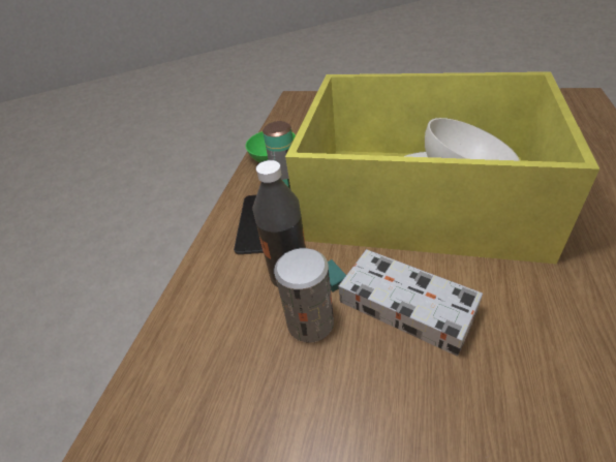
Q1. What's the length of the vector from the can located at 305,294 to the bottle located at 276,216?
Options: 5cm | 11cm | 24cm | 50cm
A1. 11cm

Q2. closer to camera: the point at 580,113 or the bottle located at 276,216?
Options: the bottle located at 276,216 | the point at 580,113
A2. the bottle located at 276,216

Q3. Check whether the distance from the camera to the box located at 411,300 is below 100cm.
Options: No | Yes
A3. Yes

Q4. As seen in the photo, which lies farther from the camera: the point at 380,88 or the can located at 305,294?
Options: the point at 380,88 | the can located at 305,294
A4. the point at 380,88

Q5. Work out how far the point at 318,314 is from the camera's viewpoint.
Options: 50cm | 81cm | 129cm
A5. 50cm

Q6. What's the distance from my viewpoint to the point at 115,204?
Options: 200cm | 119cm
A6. 200cm

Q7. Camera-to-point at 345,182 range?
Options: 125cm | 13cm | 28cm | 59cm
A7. 59cm

